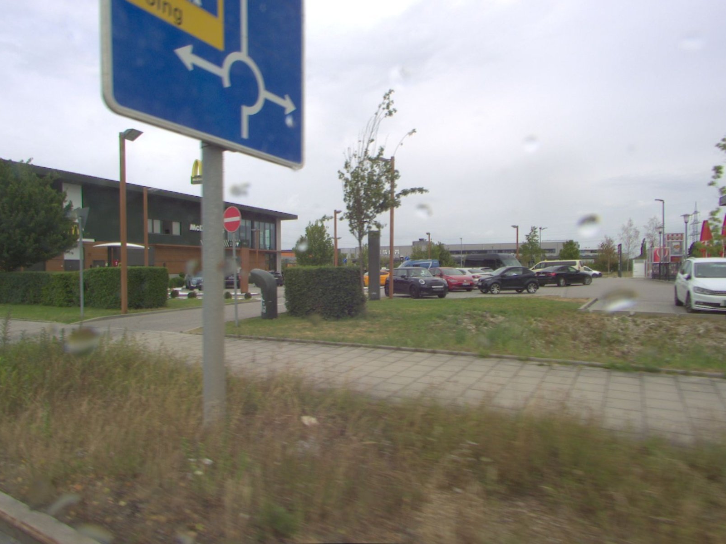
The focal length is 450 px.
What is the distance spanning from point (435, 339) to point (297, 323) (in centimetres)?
421

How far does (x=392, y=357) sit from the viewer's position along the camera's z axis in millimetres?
7122

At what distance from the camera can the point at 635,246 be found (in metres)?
77.9

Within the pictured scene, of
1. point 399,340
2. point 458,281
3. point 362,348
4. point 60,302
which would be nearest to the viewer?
point 362,348

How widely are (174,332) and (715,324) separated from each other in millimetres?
13910

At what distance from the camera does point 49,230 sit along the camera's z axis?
68.0ft

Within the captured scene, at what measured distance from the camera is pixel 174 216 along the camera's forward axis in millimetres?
47664

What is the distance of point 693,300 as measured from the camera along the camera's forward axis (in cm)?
1319

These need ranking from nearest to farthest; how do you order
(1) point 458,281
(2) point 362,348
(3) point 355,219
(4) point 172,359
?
(4) point 172,359 < (2) point 362,348 < (3) point 355,219 < (1) point 458,281

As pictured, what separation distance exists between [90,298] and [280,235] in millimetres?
48689

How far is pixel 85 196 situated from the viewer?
127 ft

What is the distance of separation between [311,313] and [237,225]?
11.6 ft

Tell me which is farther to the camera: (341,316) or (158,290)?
(158,290)

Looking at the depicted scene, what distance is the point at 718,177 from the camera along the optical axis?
906 cm

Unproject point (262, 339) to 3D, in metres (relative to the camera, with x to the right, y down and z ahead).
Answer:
(-2.11, 1.35, 9.22)

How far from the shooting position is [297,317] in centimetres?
1286

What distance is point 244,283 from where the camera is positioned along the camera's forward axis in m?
27.3

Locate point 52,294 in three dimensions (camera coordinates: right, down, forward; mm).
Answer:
(-13128, 916, 18404)

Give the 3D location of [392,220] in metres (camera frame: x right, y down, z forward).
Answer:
(1.30, -2.19, 19.67)

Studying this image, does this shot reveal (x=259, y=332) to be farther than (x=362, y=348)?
Yes

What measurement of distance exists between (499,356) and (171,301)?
1665 centimetres

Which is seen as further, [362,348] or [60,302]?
[60,302]

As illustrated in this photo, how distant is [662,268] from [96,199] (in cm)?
4718
